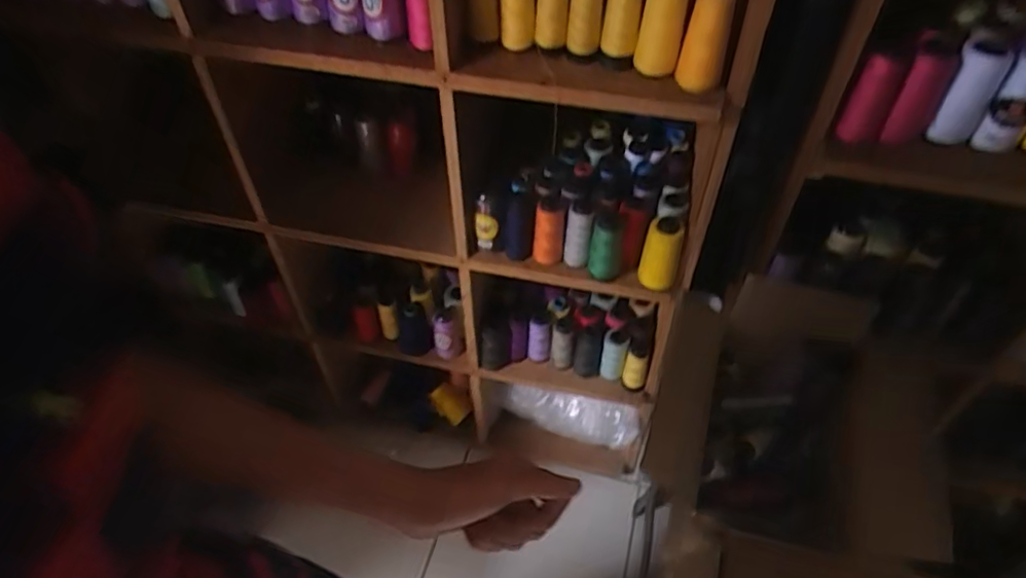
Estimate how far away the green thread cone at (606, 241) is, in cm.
94.0
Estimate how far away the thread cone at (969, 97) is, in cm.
69.9
